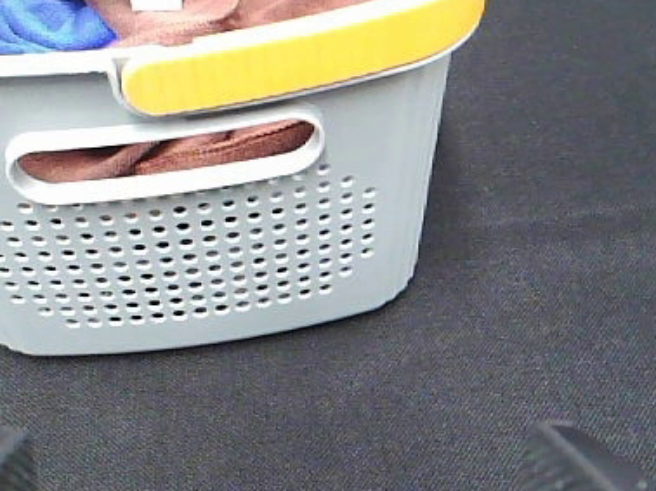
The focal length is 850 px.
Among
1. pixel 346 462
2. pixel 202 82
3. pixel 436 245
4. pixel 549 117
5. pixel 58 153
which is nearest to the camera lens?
pixel 202 82

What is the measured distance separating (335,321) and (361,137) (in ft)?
0.428

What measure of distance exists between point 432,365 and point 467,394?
0.023 m

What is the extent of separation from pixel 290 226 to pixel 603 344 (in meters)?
0.175

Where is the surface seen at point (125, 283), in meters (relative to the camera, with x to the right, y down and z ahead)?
(-0.092, 0.017, 0.384)

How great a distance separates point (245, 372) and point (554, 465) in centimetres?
32.6

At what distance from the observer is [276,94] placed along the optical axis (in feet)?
1.003

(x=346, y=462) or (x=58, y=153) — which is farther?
(x=346, y=462)

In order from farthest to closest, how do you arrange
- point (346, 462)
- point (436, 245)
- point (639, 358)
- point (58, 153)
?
1. point (436, 245)
2. point (639, 358)
3. point (346, 462)
4. point (58, 153)

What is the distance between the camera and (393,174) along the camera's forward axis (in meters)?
0.370

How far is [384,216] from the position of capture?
1.273 feet

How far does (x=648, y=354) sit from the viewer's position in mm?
433

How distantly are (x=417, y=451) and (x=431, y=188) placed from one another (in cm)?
17.4

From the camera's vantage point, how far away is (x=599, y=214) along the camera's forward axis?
0.495m

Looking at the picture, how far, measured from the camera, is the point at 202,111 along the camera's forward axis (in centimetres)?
30.3

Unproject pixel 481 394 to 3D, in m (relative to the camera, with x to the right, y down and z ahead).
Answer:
(0.074, 0.072, 0.417)

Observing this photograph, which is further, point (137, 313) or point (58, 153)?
point (137, 313)

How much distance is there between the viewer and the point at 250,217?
1.200 feet

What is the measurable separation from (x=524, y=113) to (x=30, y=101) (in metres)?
0.343

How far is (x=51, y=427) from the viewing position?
0.404 meters

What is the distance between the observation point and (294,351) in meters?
0.434

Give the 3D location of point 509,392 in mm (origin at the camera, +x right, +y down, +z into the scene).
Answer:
(87, 71, 418)

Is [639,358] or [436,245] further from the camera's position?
[436,245]
